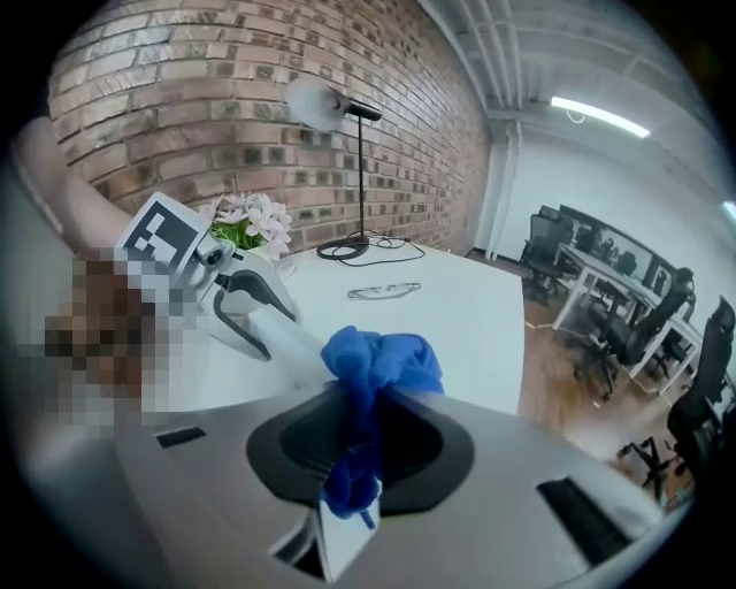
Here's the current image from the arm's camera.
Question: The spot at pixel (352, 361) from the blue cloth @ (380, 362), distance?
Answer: 1.7 centimeters

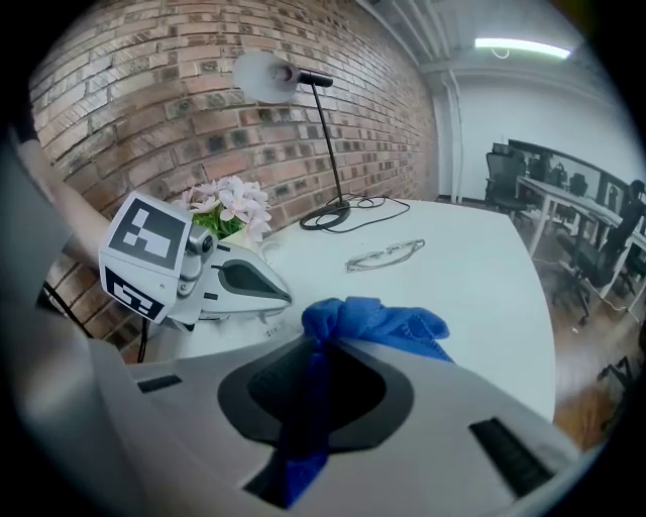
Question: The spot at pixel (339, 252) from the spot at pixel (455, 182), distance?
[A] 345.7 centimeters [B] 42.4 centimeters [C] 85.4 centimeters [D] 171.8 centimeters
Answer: [A] 345.7 centimeters

